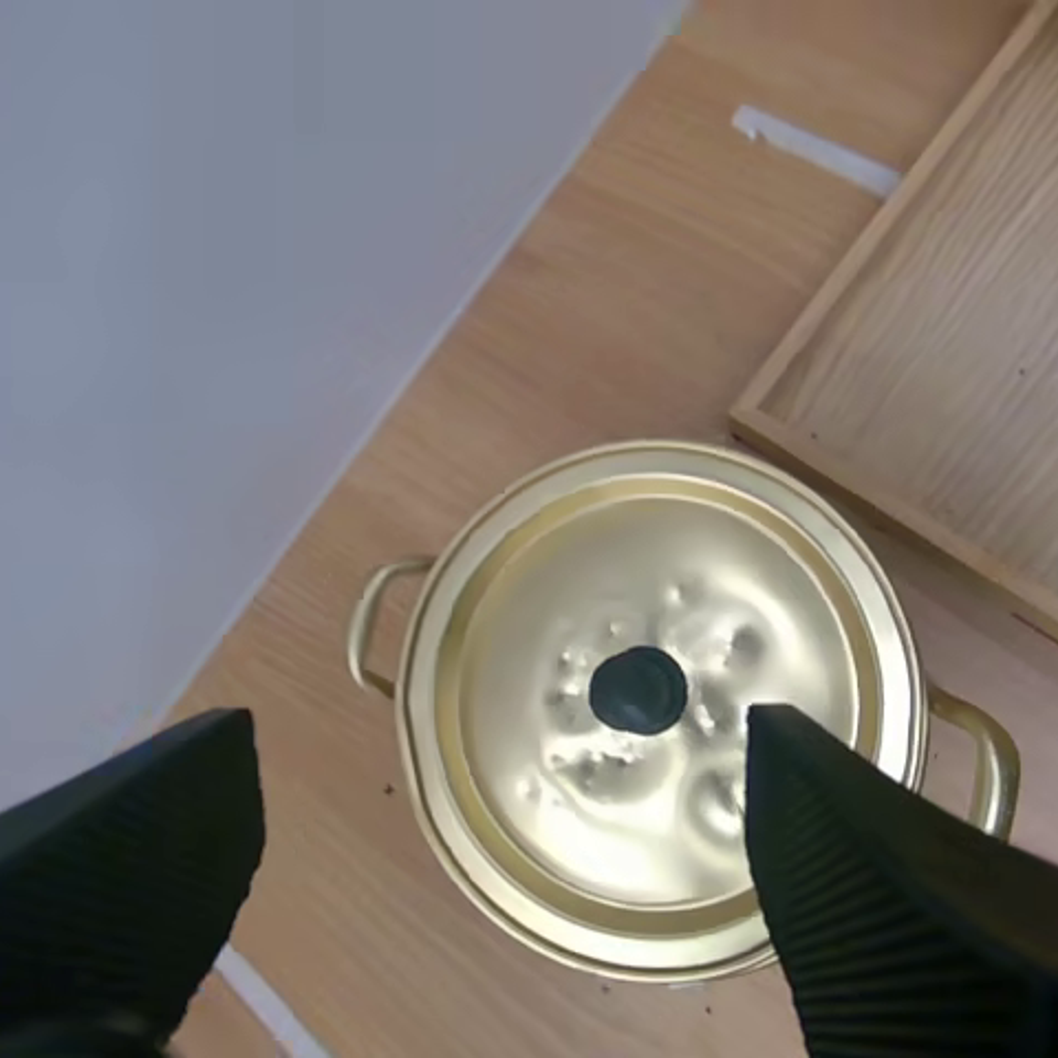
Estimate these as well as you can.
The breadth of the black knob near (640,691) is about 1.2 in.
